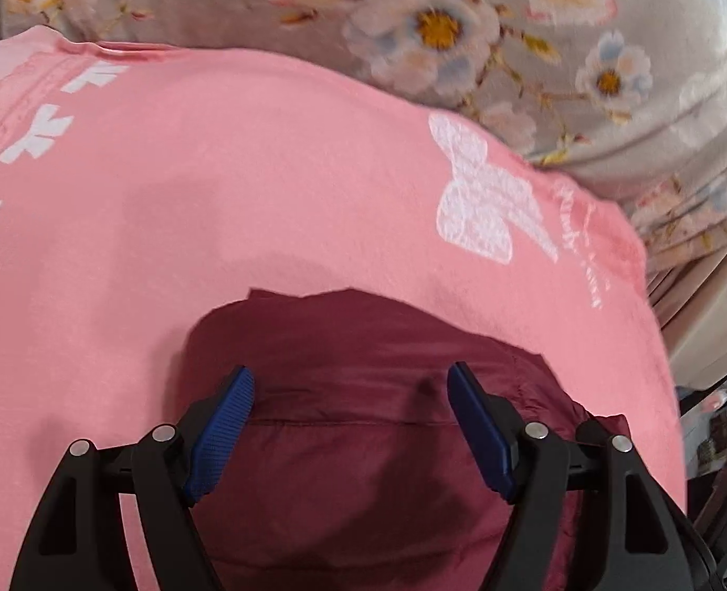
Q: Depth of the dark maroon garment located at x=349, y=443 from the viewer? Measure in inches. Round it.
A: The depth is 5 in.
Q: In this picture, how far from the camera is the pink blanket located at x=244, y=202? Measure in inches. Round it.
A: Depth: 10 in.
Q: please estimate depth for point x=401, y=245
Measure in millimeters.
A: Its depth is about 300 mm.
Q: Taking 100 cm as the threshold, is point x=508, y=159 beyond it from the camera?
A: No
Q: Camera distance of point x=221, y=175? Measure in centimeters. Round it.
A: Roughly 27 cm.
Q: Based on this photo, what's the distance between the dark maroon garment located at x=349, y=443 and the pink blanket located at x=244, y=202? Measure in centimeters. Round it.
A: Just about 23 cm.
